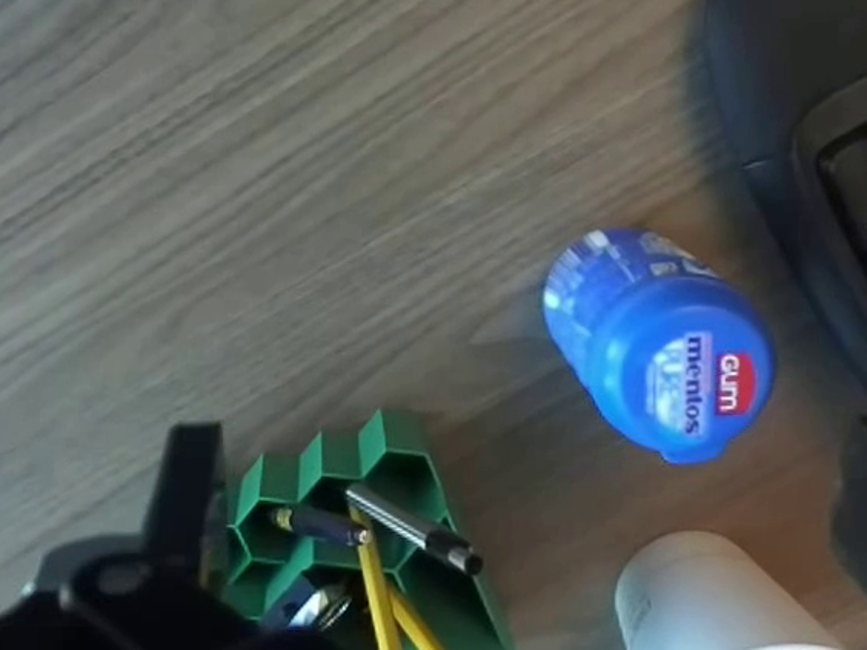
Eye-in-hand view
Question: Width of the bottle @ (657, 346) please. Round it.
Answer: 0.05 m

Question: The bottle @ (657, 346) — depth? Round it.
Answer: 0.34 m

